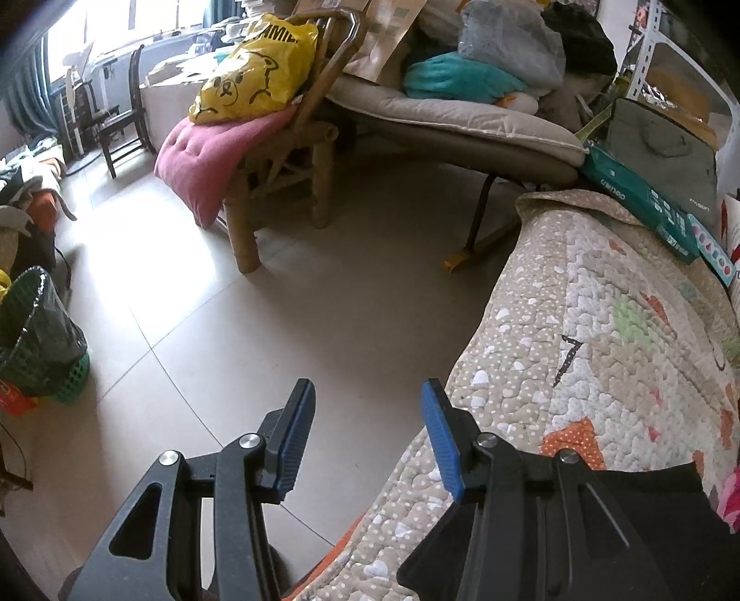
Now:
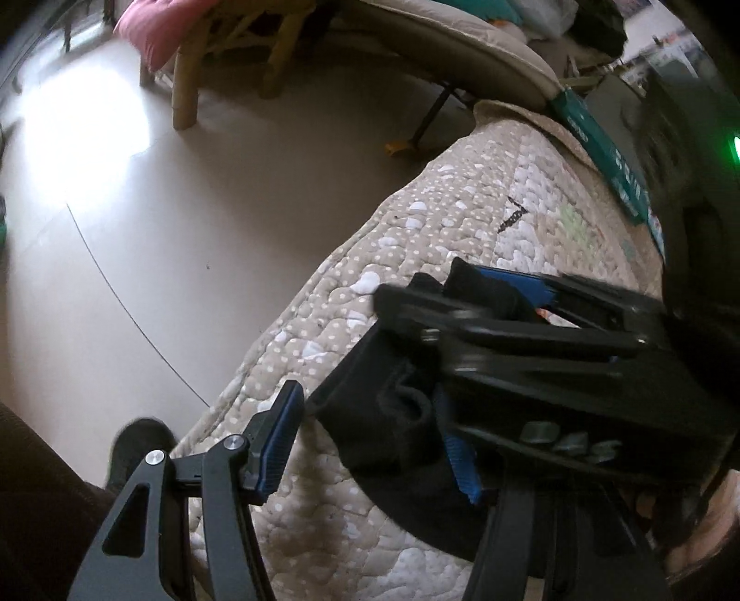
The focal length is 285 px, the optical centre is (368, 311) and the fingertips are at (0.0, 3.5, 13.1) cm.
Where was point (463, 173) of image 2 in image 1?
[518, 319]
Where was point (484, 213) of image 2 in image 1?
[540, 368]
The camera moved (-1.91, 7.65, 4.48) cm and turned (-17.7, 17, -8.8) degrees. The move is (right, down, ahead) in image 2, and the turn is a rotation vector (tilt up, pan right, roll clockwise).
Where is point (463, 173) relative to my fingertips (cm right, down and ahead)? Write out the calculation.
In image 1: (518, 319)
Lens distortion: too large to triangulate
Estimated depth ≈ 25.0 cm
Right of the camera ≈ 9.5 cm
Down from the camera ≈ -13.8 cm
From the fingertips = (right, down, depth) − fingertips = (9.5, -13.8, 25.0) − (0.0, 3.5, 13.1) = (9.5, -17.3, 11.9) cm
Between the fingers? no
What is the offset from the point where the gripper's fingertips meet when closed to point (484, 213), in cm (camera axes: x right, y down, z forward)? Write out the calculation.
In image 1: (540, 368)
Lens distortion: too large to triangulate
Estimated depth ≈ 21.4 cm
Right of the camera ≈ 9.7 cm
Down from the camera ≈ -8.2 cm
From the fingertips = (right, down, depth) − fingertips = (9.7, -8.2, 21.4) − (0.0, 3.5, 13.1) = (9.7, -11.7, 8.3) cm
Between the fingers? no
